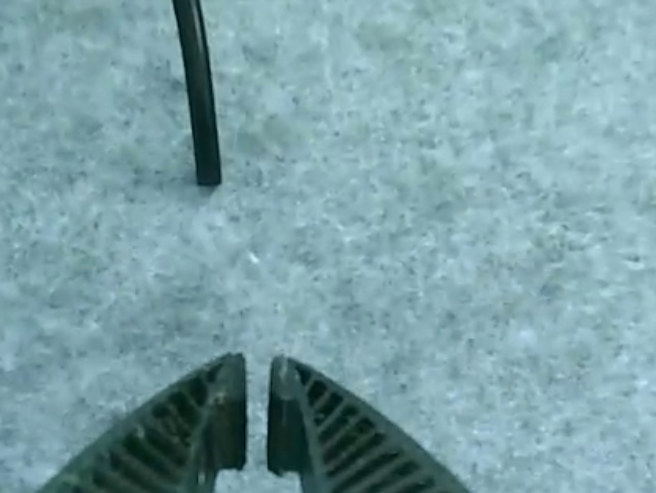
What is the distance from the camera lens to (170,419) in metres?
0.110

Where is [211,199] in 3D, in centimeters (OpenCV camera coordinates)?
(-2.5, -1.0, 14.9)

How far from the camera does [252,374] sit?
14.4 cm

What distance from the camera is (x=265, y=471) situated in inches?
5.58

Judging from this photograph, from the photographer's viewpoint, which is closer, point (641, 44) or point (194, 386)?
point (194, 386)

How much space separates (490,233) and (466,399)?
0.114 feet

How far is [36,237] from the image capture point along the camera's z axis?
14.7 cm

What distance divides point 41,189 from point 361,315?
0.072m

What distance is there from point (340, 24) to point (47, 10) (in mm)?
64

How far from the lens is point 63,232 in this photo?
147 millimetres

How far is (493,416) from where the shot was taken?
14.4cm

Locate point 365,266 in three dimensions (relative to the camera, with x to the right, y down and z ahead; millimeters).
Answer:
(8, 4, 148)

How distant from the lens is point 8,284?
0.145 meters

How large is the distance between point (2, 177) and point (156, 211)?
0.109 feet

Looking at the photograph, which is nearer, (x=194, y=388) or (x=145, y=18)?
(x=194, y=388)

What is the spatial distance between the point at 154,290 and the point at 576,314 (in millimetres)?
87

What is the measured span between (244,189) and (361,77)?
0.116ft

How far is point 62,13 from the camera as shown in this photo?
155 millimetres

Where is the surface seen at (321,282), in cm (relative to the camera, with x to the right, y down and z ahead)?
(-0.1, 0.8, 14.8)

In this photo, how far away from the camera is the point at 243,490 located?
0.461 feet

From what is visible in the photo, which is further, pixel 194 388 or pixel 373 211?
pixel 373 211
